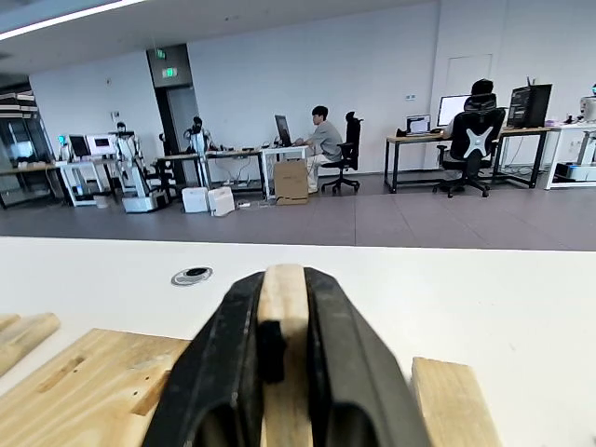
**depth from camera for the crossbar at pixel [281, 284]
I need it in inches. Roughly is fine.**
about 3 inches

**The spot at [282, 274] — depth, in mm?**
about 83 millimeters

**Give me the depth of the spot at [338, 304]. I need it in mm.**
about 70 millimeters

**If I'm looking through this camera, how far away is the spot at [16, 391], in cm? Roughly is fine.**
about 19 centimeters

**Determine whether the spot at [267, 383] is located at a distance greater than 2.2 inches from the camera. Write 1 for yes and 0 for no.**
1

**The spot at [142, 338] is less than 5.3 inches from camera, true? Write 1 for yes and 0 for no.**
0

